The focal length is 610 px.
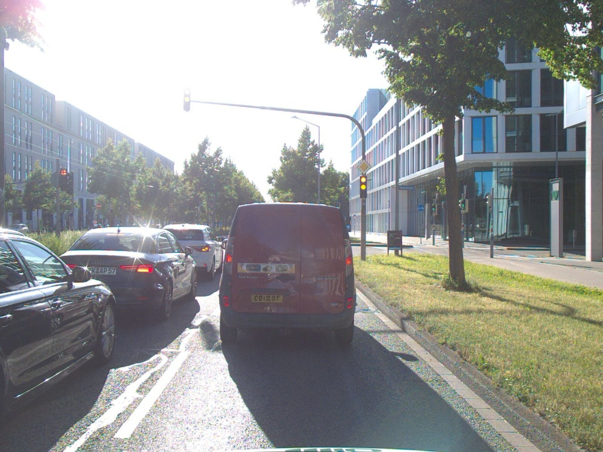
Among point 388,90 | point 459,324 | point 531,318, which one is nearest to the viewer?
point 459,324

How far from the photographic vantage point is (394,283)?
1415 cm

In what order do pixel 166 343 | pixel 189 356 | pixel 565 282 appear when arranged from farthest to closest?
pixel 565 282 > pixel 166 343 > pixel 189 356

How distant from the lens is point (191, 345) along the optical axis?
7782mm

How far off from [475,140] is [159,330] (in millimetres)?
44898

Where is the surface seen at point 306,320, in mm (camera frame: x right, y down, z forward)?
(67, 1098, 7408)

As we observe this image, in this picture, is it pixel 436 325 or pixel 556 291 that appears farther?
pixel 556 291

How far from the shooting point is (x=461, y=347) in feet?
23.4

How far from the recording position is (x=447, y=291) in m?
12.7

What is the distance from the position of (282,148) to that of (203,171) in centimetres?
928

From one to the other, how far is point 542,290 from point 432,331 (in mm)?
7180

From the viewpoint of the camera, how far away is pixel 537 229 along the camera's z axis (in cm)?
5301

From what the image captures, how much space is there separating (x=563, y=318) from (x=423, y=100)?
6270mm

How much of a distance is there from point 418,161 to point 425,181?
233 inches

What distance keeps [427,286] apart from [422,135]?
5339cm

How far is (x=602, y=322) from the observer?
9183 millimetres

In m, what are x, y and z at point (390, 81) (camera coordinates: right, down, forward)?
(2.14, -3.32, 14.68)

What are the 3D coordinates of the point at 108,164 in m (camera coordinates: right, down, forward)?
(-21.94, -6.71, 69.08)

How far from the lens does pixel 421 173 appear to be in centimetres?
6465

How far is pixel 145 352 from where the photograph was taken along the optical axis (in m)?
7.31

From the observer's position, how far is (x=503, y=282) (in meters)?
16.1

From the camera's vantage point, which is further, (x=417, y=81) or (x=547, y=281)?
(x=547, y=281)
